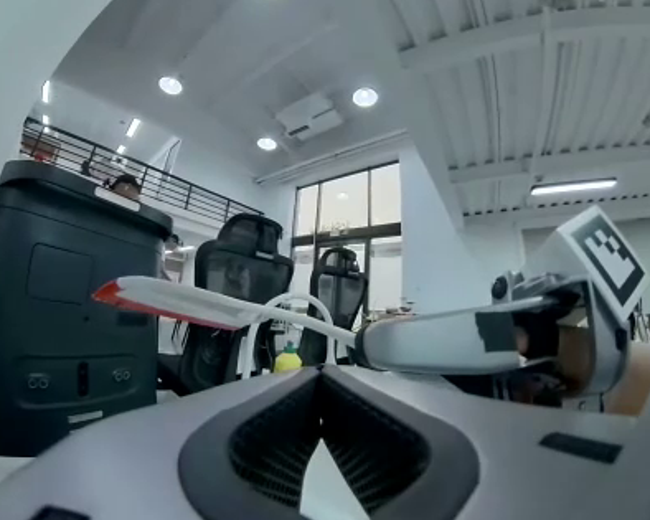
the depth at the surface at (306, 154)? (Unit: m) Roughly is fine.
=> 6.36m.
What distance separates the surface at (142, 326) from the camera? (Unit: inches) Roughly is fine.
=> It's 25in away.
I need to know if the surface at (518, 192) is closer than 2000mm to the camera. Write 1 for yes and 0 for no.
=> 0
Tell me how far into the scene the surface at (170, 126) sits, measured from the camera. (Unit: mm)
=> Close to 5046mm.
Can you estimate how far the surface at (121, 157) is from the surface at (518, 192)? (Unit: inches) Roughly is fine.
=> Straight line: 308in.
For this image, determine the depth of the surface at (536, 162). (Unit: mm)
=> The camera is 2334mm from the surface at (536, 162).
